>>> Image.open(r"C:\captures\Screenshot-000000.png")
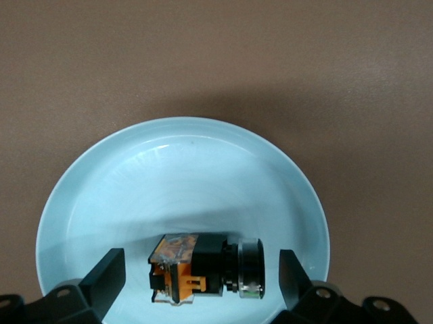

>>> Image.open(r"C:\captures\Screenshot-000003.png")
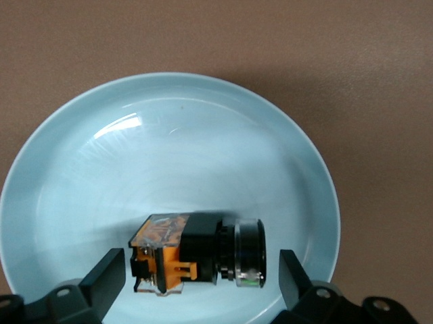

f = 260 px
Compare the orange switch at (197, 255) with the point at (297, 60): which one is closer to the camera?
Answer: the orange switch at (197, 255)
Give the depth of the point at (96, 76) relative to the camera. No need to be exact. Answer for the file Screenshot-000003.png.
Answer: approx. 14 centimetres
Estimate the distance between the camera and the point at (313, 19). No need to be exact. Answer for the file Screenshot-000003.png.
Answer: approx. 14 centimetres
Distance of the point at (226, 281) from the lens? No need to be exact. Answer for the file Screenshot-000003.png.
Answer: approx. 16 centimetres
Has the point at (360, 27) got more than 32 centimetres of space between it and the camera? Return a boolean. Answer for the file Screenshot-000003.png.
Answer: false
